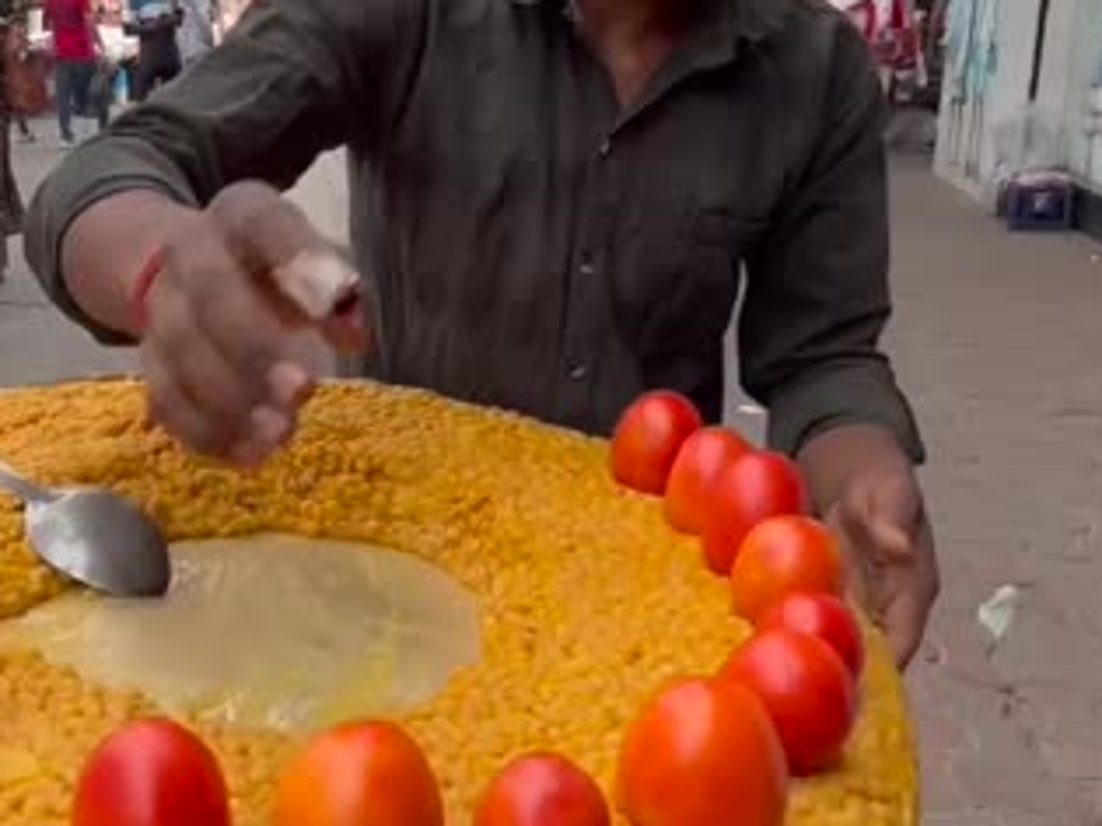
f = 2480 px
How long does the red tomato at column 799, row 694 measure from end to end in cm?
Answer:
5.7
hey which is further back, the red tomato at column 799, row 694 or the metal spoon
Answer:
metal spoon
